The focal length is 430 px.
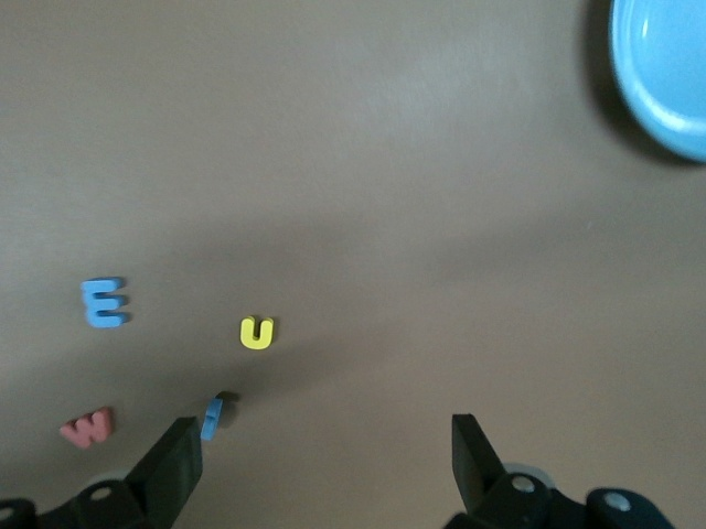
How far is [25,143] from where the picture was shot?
0.968 ft

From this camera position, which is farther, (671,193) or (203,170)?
(671,193)

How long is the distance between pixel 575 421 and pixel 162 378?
354 millimetres

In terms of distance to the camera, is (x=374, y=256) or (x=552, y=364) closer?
(x=374, y=256)

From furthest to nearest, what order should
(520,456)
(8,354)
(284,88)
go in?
1. (520,456)
2. (8,354)
3. (284,88)

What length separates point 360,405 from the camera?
1.170 ft

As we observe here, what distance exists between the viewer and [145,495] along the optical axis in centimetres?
11.2

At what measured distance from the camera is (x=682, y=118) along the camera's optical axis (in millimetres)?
315

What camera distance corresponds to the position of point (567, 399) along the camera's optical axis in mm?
370

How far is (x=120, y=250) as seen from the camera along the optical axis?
315 millimetres

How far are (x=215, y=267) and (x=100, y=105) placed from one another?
0.14 meters

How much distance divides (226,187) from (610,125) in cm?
29.2

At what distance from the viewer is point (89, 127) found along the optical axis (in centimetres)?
29.6

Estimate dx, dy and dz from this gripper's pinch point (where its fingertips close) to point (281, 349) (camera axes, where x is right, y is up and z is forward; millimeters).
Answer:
(-48, -7, 177)

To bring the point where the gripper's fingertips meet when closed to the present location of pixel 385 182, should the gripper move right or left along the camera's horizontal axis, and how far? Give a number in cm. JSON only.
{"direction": "right", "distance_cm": 3.3}

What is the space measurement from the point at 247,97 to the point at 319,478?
315 mm

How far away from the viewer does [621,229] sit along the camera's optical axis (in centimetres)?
34.0

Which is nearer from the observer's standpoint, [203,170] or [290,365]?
[203,170]

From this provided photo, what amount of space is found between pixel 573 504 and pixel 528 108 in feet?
0.93

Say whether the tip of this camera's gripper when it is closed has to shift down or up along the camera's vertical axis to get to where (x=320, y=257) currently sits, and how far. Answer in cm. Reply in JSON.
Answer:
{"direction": "up", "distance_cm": 6.7}

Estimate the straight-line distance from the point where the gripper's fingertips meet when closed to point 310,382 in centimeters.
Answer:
19.0

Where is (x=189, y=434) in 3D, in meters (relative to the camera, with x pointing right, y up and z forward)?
(-0.054, -0.055, 0.138)

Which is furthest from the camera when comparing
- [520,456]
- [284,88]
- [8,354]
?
[520,456]

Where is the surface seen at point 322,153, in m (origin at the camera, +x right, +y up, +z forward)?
(-0.024, 0.082, 0.311)

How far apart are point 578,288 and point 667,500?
0.24m

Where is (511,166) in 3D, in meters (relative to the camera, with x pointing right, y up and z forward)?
(0.118, 0.076, 0.323)

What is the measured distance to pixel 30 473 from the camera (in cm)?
34.9
